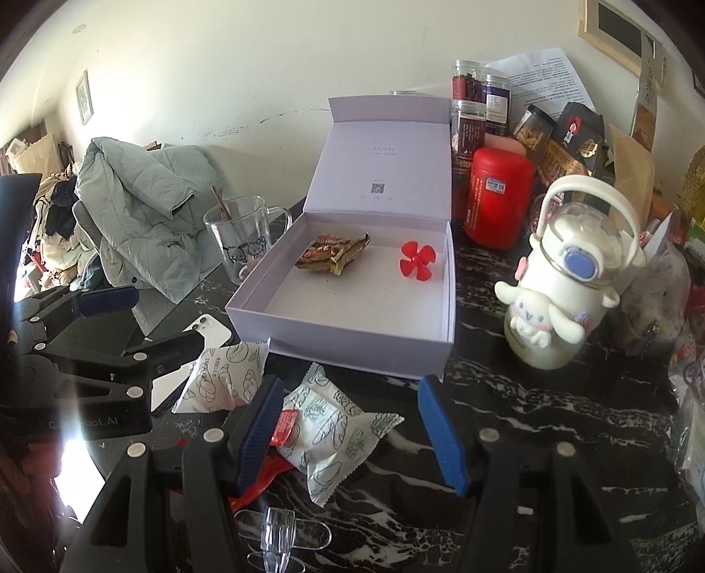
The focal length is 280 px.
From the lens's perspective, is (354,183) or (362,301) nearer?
(362,301)

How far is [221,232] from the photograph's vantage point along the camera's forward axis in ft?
1.04

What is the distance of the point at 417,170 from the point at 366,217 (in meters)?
0.12

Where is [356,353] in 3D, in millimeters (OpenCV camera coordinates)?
(3, 62, 255)

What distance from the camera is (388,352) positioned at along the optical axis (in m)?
0.24

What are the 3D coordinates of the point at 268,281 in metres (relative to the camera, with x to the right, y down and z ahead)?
(-0.107, -0.007, 0.345)

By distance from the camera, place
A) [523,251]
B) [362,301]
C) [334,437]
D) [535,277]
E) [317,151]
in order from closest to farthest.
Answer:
[334,437]
[535,277]
[362,301]
[523,251]
[317,151]

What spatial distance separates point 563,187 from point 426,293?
0.21 metres

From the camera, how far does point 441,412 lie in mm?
78

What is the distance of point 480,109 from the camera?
0.35m

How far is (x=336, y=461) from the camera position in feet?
0.54

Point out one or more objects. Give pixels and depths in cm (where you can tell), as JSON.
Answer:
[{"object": "white phone", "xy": [212, 331], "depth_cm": 31.1}, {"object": "open lilac box", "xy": [353, 343], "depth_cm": 24.5}, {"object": "white cartoon bottle", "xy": [557, 284], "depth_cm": 18.5}, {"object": "green jacket", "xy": [144, 206], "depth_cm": 65.9}, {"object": "red propeller", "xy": [417, 261], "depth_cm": 35.8}, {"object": "glass mug", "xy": [237, 238]}]

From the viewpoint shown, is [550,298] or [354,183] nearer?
[550,298]

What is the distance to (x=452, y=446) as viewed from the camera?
0.209 ft

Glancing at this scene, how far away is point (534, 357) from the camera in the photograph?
0.748 ft

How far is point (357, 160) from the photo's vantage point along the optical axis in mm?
439

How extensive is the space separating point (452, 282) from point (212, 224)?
289mm

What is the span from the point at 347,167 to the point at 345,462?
421 millimetres
